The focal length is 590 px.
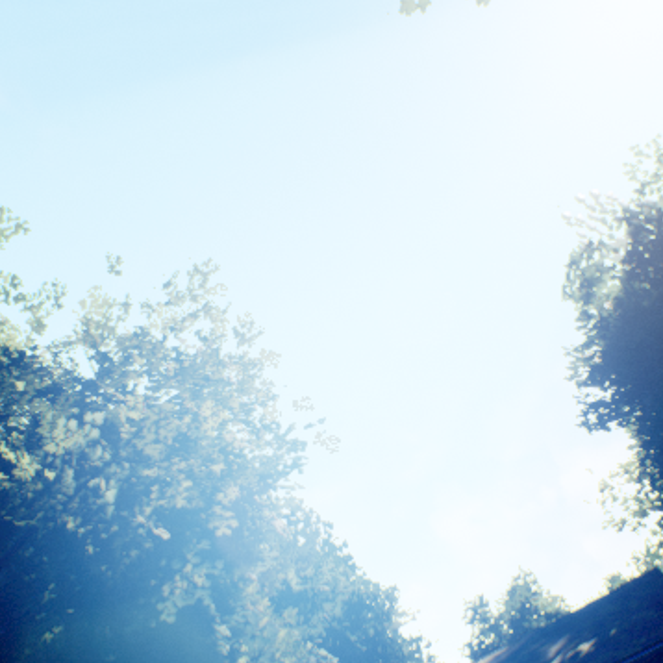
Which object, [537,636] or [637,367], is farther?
[637,367]

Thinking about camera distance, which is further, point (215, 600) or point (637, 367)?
point (637, 367)

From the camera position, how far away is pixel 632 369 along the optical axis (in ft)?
95.7

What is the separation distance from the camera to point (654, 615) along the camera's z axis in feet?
44.8

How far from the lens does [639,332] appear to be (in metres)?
29.8

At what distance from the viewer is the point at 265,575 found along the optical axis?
21645 millimetres

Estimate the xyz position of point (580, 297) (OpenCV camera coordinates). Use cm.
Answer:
(1566, -192, 3709)

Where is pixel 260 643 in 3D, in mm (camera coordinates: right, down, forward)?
(-2311, 10204, 18233)

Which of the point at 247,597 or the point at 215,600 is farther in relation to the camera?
the point at 247,597

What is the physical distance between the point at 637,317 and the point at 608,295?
844cm

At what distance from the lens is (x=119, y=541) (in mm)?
12362

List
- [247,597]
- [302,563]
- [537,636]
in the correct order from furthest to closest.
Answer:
[302,563] → [247,597] → [537,636]

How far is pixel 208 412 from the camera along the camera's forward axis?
51.1 ft

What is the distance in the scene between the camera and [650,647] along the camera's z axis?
1209 cm

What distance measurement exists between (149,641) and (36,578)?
19.6 feet

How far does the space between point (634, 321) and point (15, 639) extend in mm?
29446

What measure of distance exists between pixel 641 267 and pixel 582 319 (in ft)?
25.4

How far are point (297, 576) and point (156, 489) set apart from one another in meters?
15.3

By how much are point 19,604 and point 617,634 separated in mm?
15201

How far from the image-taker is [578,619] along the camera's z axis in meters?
17.1

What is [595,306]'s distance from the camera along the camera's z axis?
3555 cm

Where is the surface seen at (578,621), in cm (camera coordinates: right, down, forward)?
(758, 892, 1689)

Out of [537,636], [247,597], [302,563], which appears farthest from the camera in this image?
[302,563]
